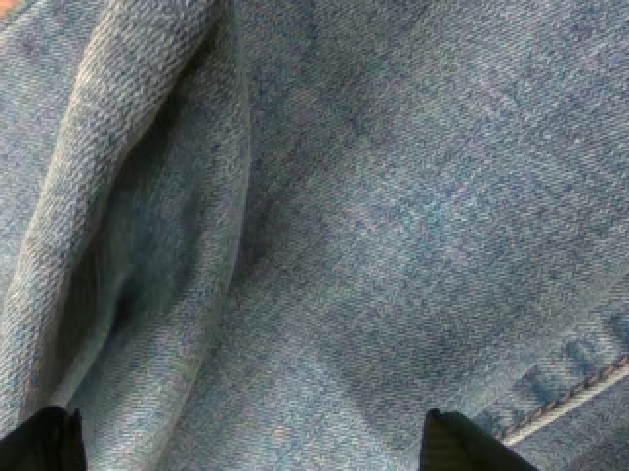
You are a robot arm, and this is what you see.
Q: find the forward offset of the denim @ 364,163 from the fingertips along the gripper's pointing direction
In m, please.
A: about 0.042 m
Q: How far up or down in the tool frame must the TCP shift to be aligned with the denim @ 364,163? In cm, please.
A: 2.8 cm up
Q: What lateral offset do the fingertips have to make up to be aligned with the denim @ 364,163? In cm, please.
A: 2.1 cm to the right
